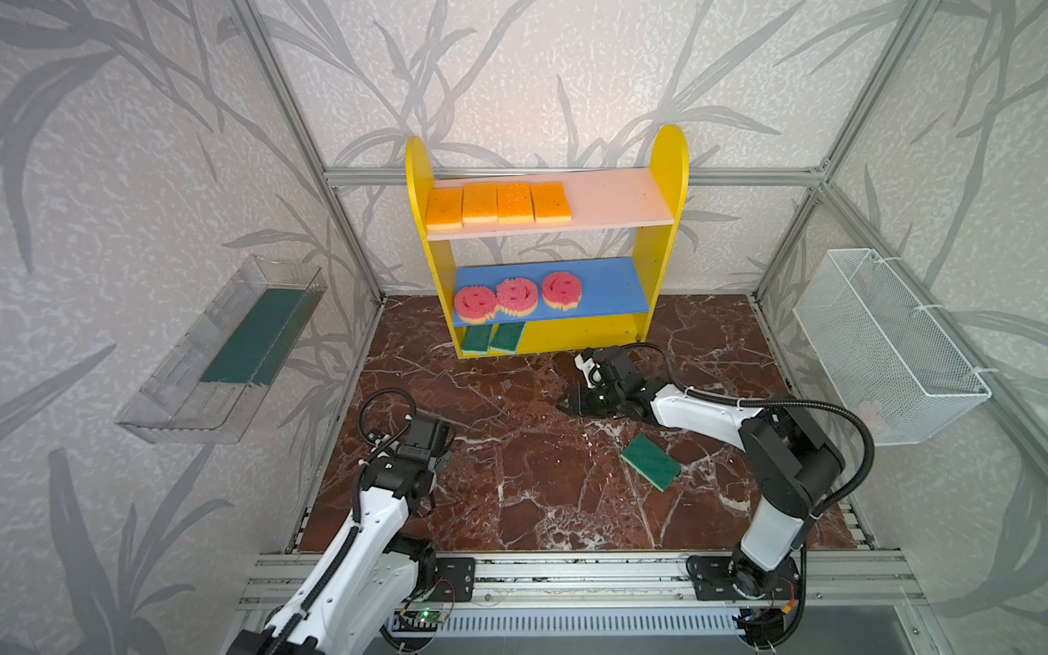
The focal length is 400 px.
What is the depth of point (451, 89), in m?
0.84
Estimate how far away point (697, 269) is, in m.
1.23
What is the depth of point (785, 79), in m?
0.83
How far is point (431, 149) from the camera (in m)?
0.93
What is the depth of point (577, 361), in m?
0.89
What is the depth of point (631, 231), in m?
1.12
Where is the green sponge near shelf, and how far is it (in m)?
(476, 339), 1.092 m
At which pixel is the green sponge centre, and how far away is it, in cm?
(505, 337), 109.7 cm
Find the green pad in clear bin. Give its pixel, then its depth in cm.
(281, 316), 68.3 cm
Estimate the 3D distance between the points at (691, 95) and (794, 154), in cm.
30.5
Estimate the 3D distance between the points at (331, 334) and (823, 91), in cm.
126.7
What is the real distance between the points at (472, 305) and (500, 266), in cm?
27.9
